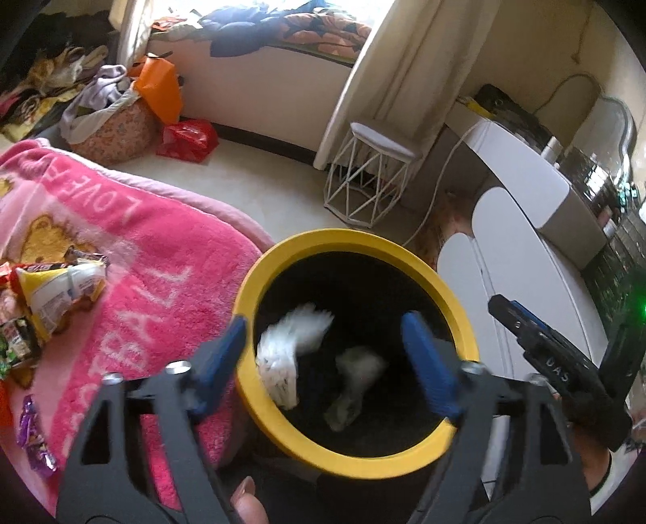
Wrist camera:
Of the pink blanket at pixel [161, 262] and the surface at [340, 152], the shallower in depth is the pink blanket at pixel [161, 262].
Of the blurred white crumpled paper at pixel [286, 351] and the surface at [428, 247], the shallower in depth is the blurred white crumpled paper at pixel [286, 351].
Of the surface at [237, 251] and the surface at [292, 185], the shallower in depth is the surface at [237, 251].
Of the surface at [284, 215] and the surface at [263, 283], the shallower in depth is the surface at [263, 283].
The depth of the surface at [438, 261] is 79.5 cm.
